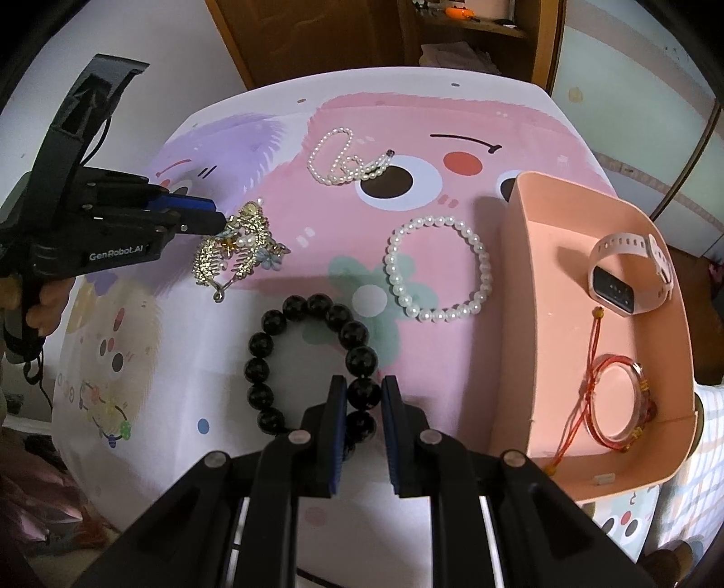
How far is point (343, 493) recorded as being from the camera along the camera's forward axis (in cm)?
12.4

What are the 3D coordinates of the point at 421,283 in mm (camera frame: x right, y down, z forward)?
(35, -17, 162)

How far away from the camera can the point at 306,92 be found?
0.994 ft

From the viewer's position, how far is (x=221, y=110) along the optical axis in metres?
0.343

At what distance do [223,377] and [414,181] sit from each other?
19.8 cm

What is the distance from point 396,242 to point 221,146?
0.284m

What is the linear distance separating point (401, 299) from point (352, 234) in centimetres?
6.0

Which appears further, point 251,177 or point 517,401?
point 251,177

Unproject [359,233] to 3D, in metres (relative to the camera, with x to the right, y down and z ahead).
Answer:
(-0.002, -0.054, 0.184)

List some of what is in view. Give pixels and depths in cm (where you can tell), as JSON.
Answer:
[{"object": "pink tray", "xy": [520, 281], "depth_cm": 12.3}, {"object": "pearl bracelet", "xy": [436, 268]}, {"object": "wooden cabinet", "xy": [316, 40]}, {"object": "black bead bracelet", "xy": [267, 343]}, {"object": "long pearl necklace", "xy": [343, 158]}, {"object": "cartoon mat", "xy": [520, 135], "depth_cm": 21.0}]

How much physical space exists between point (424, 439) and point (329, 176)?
209mm

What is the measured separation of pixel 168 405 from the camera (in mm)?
157

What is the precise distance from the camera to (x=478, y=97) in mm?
247

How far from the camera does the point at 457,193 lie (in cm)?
18.6

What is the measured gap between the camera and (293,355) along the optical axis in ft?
0.516

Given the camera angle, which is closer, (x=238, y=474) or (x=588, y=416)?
(x=238, y=474)

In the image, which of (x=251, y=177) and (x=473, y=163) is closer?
(x=473, y=163)

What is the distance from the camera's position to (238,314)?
174 mm
